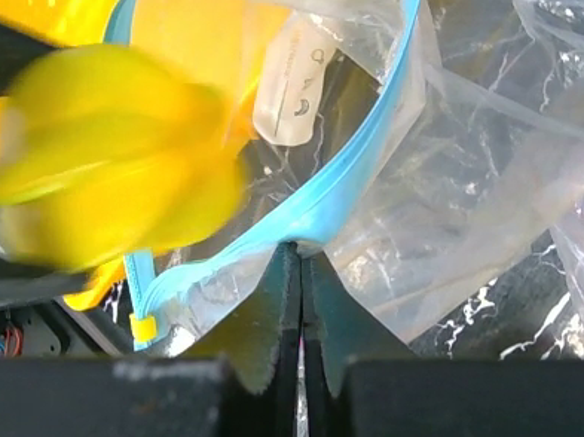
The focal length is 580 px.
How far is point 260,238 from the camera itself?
140mm

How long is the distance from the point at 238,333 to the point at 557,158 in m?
0.217

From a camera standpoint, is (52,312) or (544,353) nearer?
(544,353)

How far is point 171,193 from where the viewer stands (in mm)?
135

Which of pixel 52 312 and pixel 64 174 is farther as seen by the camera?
pixel 52 312

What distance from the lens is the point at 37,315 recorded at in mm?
551

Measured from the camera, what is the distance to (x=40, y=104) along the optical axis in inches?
5.80

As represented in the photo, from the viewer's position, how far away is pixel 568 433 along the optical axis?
0.104 feet

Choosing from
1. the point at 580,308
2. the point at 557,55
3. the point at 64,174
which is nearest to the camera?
the point at 64,174

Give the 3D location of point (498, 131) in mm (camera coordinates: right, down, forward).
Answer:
(99, -42, 273)

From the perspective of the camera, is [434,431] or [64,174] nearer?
[434,431]

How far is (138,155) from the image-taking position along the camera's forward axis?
0.132 metres

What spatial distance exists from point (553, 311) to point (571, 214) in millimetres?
54

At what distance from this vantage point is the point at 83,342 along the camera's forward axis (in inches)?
20.87

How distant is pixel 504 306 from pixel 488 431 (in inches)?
11.78

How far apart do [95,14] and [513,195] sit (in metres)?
0.360

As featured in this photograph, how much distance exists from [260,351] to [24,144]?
0.092 m

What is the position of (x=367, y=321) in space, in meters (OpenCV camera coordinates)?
(0.012, 0.017, 0.095)

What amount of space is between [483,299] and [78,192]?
24.3 cm

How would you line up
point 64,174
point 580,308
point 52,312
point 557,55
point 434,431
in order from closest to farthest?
point 434,431, point 64,174, point 557,55, point 580,308, point 52,312

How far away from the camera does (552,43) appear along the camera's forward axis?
0.863ft

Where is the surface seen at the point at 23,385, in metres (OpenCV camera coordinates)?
(-0.016, 0.010, 0.034)

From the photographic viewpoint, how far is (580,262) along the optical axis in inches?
11.00
